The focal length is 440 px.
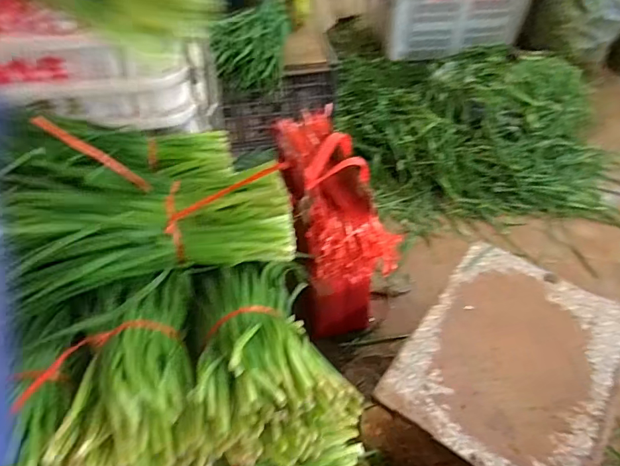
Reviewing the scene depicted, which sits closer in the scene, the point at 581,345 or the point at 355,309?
the point at 581,345

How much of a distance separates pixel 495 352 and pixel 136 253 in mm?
594

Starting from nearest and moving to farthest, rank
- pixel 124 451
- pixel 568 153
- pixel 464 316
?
pixel 124 451 → pixel 464 316 → pixel 568 153

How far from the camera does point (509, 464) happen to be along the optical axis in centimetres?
61.0

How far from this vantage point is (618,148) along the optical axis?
58.41 inches

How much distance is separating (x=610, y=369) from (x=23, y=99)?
1.02 m

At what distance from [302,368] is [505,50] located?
1.33m

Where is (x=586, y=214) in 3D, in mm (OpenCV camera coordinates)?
(803, -53, 1260)

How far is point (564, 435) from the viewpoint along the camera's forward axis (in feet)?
2.09

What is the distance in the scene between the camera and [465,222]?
4.051 feet

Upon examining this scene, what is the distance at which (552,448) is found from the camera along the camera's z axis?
0.63 m

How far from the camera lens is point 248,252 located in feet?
1.62

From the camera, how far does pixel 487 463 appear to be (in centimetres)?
61.0

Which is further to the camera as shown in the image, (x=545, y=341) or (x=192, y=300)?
(x=545, y=341)

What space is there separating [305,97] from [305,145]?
524 mm

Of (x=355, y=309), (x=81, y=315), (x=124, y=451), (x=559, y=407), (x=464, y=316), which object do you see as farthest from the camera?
(x=355, y=309)

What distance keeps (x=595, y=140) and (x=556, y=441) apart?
4.299ft

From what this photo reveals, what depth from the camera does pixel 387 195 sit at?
1.33 meters

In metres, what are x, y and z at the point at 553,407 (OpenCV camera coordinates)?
(0.379, 0.272, 0.664)

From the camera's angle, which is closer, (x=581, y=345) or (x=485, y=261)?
(x=581, y=345)

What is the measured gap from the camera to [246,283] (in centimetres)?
48.1

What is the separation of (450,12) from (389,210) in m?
0.81

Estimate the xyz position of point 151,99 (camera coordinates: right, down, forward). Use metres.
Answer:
(-0.270, -0.227, 0.755)
